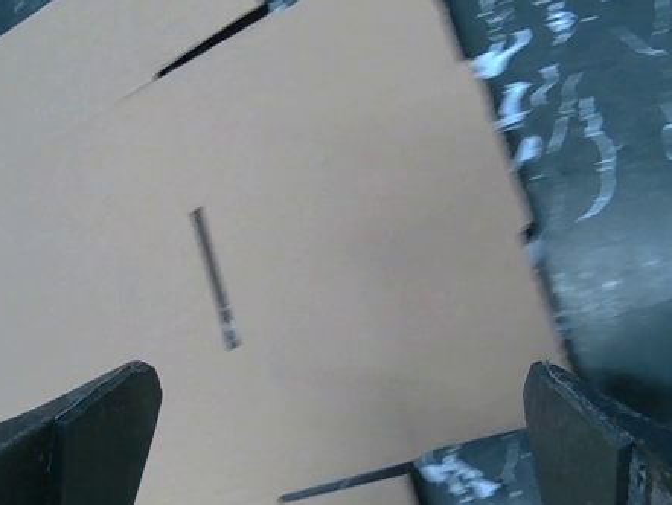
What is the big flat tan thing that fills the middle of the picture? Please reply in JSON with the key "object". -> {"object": "cardboard"}
From the camera's point of view, is the point at (499, 264) or the point at (198, 363) farther away? -> The point at (198, 363).
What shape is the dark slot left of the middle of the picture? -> It is a long, narrow strip, like a thin rectangle.
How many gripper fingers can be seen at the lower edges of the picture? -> There are two gripper fingers in view.
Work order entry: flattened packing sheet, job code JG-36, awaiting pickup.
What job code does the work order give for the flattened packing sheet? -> The job code for the flattened packing sheet is JG-36.
What's the distance to the cardboard seen at (182, 231) from the camera position? Roughly is fine. -> 284 mm.
